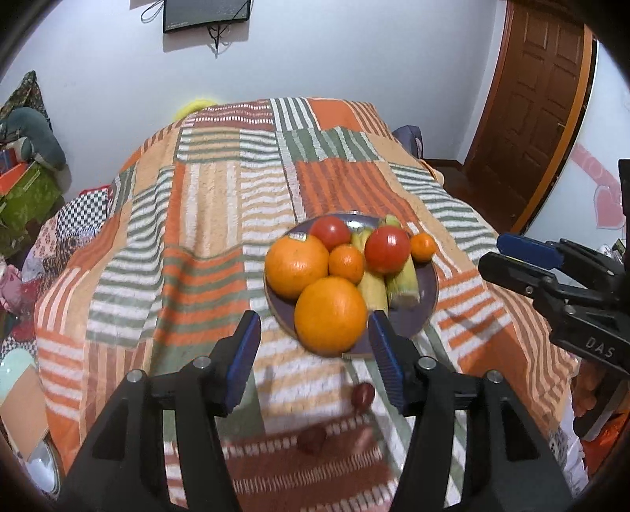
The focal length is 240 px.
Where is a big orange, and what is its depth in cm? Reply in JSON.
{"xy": [331, 312], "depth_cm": 18.2}
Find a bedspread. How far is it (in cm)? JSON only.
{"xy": [165, 281], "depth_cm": 21.8}
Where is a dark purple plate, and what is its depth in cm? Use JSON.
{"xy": [408, 322], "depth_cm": 22.8}
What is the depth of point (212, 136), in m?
0.393
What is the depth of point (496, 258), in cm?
11.7
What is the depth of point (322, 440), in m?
0.149
